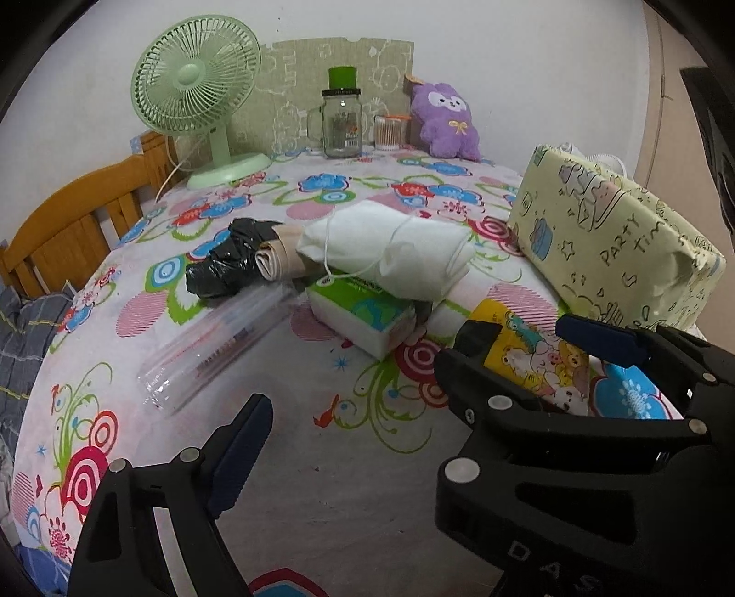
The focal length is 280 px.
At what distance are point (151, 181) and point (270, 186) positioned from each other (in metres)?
0.389

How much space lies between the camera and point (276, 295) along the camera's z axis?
15.6 cm

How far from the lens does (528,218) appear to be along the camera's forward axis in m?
0.202

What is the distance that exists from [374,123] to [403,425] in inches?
23.78

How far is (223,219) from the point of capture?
0.930ft

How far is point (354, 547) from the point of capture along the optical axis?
0.082m

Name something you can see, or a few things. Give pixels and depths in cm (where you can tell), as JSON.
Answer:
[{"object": "purple plush", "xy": [447, 121], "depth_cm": 45.4}, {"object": "green-and-white tissue pack", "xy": [363, 312], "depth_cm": 13.6}, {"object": "folded white cloth", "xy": [395, 248], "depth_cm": 12.5}, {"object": "glass jar", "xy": [342, 124]}, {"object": "wooden chair", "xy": [78, 220]}, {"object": "clear plastic pack", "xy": [215, 344]}]

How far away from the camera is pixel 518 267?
0.692 feet

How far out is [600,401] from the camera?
121 millimetres

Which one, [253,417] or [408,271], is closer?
[253,417]

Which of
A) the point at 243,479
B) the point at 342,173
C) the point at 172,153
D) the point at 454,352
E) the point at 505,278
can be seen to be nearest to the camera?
the point at 243,479

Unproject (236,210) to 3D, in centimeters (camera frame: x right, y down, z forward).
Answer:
(-16.4, -13.6, 30.1)

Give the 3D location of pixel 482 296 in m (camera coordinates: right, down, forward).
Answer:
(0.077, -0.017, 0.183)

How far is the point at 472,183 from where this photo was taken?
1.209 feet

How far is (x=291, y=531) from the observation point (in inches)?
3.36

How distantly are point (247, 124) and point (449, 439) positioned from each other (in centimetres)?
67.8

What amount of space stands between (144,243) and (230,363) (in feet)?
0.870

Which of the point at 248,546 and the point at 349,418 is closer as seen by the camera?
the point at 248,546
